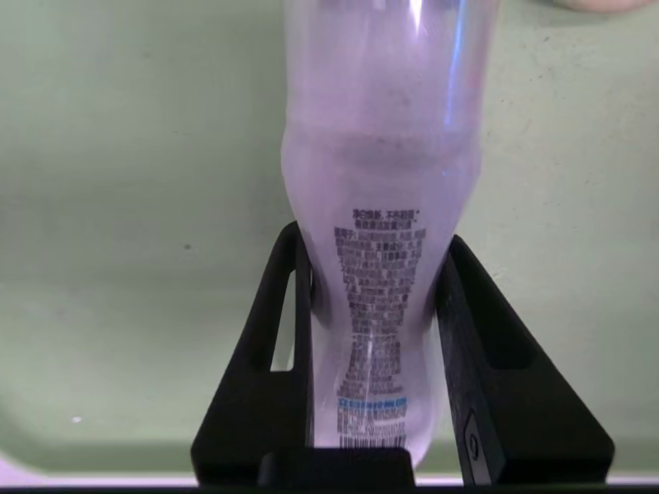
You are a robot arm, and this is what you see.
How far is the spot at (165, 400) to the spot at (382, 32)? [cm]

Approx. 15.1 centimeters.

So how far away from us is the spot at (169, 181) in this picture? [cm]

Approx. 15.3 centimeters.

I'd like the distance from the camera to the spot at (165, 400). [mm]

Approx. 172 millimeters.

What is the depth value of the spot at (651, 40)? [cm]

Approx. 13.7 centimeters.

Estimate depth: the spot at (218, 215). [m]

Approx. 0.155 meters.

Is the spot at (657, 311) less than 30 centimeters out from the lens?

Yes.

